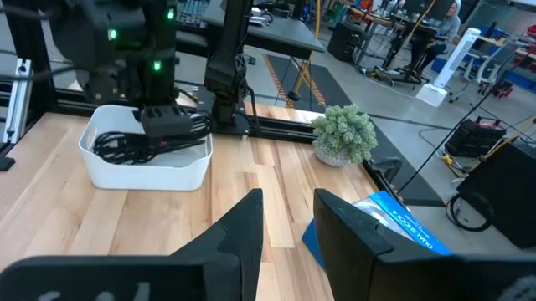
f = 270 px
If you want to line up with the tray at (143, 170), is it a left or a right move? left
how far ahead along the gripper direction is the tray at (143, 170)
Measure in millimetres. 294mm
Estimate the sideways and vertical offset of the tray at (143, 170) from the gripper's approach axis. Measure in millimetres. left 207mm, then down 123mm
